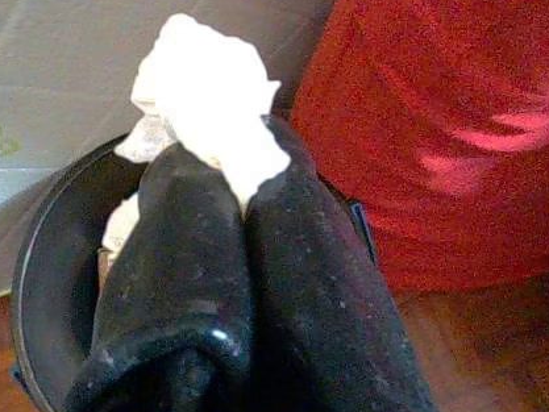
How far does the round black bin near <48, 259> lie from the point of view of this shot? A rough figure will do. Don't use digits.
Answer:
four hundred seventy-six millimetres
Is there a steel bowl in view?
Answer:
No, there's no steel bowl in view.
What depth would a depth sensor at the camera report for the surface at <69, 99>? A rough figure will do. Don't use digits.
Answer:
three hundred seventy-one millimetres
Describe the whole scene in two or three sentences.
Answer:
Two dark gripper fingers reach down over a round black container, with a crumpled white item at their tips. A large red surface fills the upper right, with brown flooring below it. The upper left is a pale grey surface.
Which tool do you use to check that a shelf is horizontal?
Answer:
A spirit level
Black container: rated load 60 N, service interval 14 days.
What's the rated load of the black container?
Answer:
The black container's rated load is 60 N.
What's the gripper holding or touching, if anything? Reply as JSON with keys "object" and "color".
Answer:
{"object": "crumpled, soft-looking item, possibly tissue or cloth", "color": "white"}
